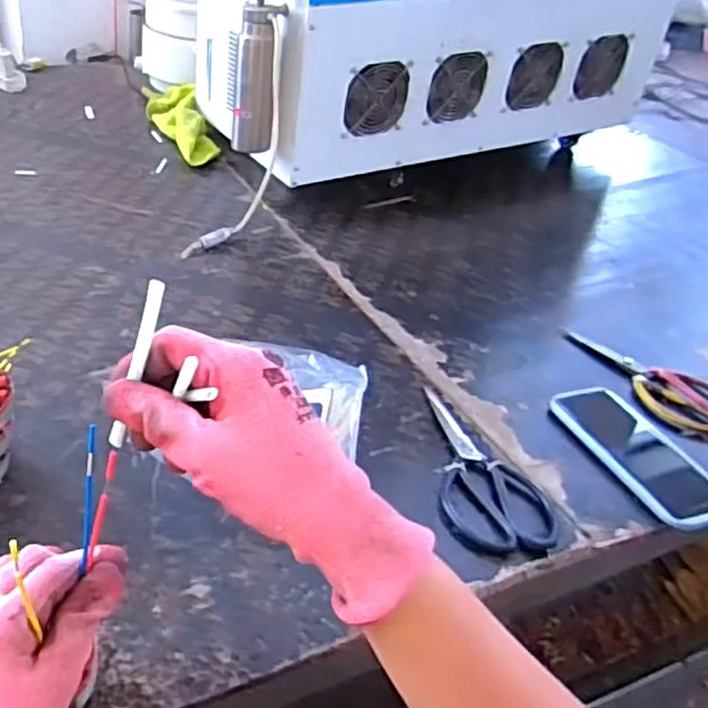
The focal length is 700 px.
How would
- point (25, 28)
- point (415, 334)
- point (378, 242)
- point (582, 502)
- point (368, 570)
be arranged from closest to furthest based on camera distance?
point (368, 570)
point (582, 502)
point (415, 334)
point (378, 242)
point (25, 28)

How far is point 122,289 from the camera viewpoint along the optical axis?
0.870 meters

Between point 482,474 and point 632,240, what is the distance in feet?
2.605

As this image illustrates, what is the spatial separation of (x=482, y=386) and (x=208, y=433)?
0.590 meters

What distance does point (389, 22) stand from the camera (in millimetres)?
1000

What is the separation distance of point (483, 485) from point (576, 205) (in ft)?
2.391

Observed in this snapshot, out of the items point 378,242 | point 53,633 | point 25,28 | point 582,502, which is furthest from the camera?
point 25,28

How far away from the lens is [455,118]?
1186 millimetres

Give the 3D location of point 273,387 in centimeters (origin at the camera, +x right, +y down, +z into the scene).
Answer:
(-3.8, 1.3, 31.4)

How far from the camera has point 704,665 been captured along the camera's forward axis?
133.2 centimetres

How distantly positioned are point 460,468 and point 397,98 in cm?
62.0

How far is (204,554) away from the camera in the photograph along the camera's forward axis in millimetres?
598

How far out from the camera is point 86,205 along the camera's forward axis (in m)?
1.026

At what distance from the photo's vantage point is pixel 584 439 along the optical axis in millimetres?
806

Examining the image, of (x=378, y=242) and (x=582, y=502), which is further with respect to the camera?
(x=378, y=242)

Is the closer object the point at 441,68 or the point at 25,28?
the point at 441,68

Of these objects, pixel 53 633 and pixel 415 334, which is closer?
pixel 53 633

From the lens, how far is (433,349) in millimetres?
881

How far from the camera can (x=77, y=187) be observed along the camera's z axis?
106.1cm

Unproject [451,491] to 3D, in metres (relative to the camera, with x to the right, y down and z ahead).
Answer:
(0.078, 0.119, 0.712)

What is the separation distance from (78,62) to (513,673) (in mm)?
1670

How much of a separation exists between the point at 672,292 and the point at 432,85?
450 mm

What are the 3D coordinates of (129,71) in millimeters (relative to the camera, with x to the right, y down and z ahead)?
(-515, -657, 1479)
